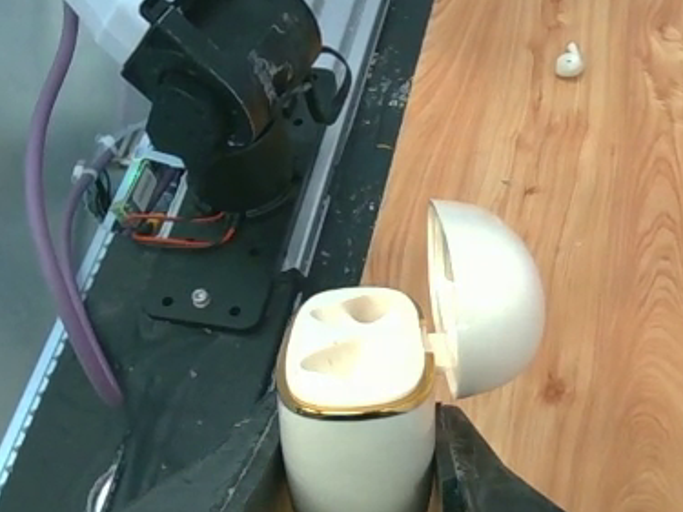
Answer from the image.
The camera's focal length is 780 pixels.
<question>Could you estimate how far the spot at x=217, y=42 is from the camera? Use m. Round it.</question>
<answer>Depth: 0.37 m.</answer>
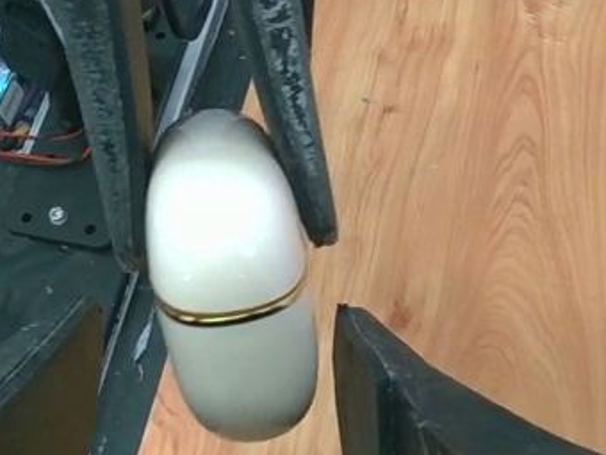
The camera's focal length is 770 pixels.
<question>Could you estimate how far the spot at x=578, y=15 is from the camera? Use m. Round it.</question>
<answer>Depth: 0.49 m.</answer>
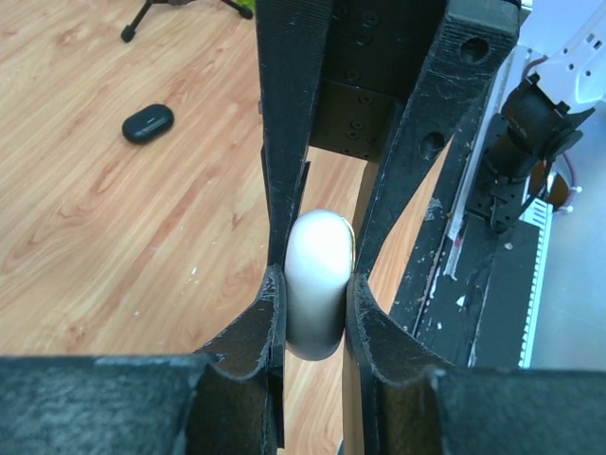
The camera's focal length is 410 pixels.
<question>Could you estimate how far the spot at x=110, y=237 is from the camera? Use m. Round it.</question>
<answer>Depth: 0.45 m.</answer>
